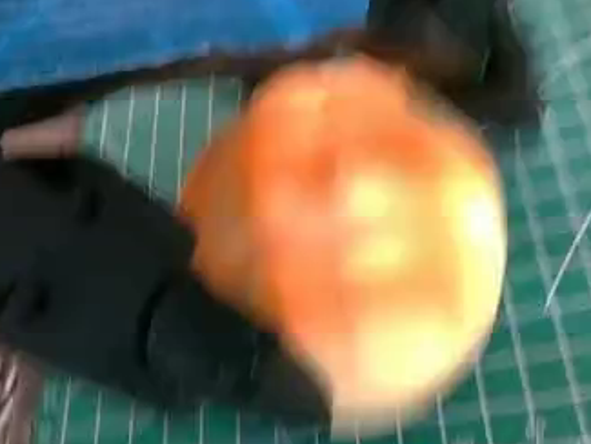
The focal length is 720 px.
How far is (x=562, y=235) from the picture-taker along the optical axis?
0.163m

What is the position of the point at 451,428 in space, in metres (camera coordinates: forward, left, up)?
(0.154, -0.034, -0.044)

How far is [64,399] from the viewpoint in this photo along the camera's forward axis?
7.65 inches

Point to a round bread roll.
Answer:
(355, 239)

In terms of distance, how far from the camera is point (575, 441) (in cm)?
14.4

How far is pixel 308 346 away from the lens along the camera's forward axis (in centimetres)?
12.0

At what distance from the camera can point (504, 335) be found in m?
0.158

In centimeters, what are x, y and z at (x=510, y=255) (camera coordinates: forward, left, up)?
(16.6, -5.1, -0.8)

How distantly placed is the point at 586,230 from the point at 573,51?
52 millimetres

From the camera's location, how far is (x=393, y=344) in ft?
0.396

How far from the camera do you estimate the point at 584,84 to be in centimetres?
17.7

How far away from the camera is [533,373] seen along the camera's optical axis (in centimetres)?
15.3

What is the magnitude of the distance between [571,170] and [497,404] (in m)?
0.059
